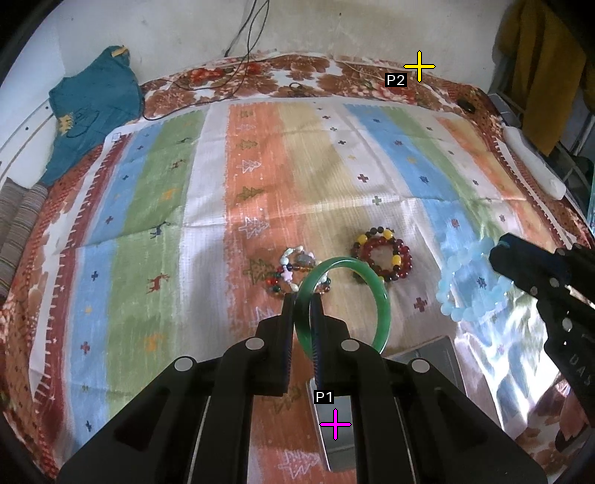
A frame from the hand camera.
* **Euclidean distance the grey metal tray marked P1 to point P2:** 123.5 centimetres
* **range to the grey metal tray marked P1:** 14.2 centimetres
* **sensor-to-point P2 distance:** 70.2 centimetres
